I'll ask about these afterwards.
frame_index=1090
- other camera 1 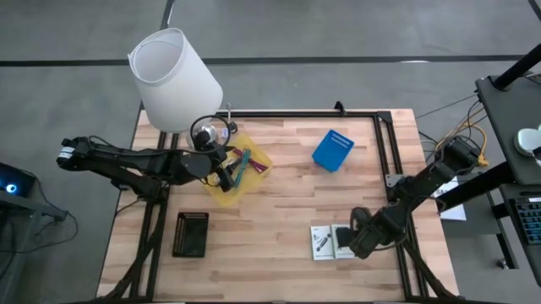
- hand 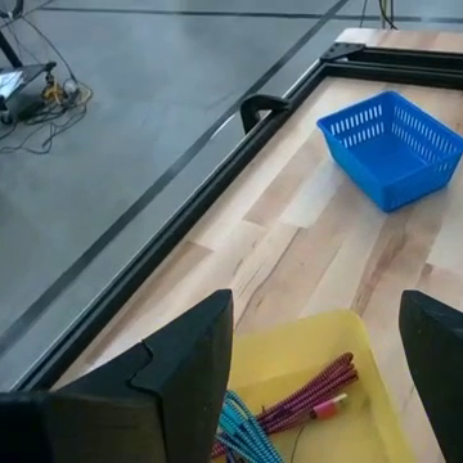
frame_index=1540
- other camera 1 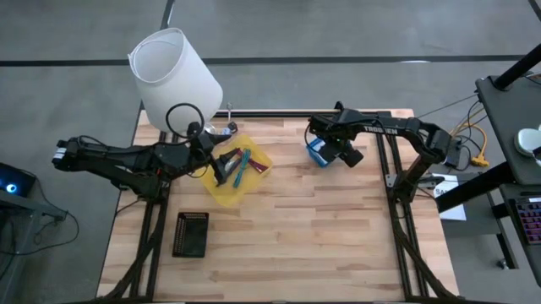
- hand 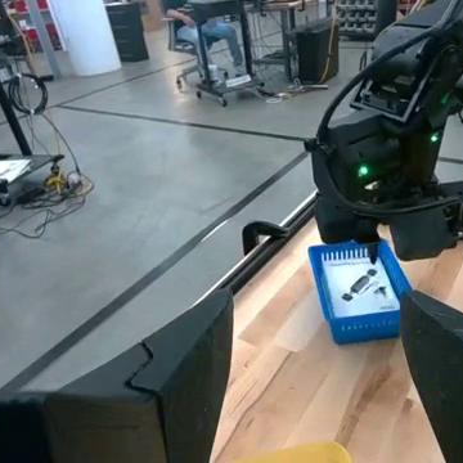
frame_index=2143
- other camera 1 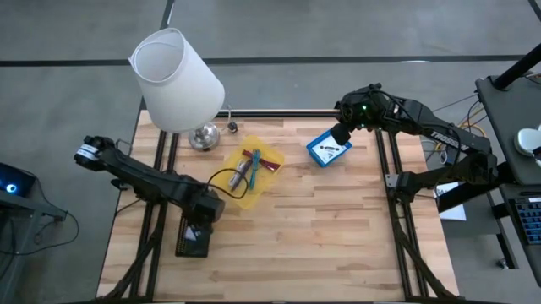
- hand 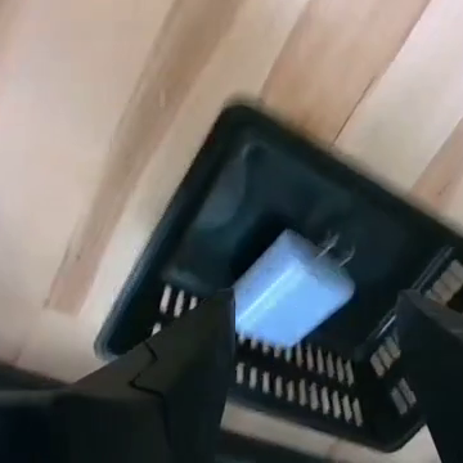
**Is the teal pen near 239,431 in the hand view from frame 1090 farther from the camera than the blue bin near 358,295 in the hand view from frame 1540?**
no

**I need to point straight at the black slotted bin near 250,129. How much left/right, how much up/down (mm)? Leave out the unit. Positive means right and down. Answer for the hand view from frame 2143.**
(-22, -39)

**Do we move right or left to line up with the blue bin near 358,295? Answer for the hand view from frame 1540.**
right

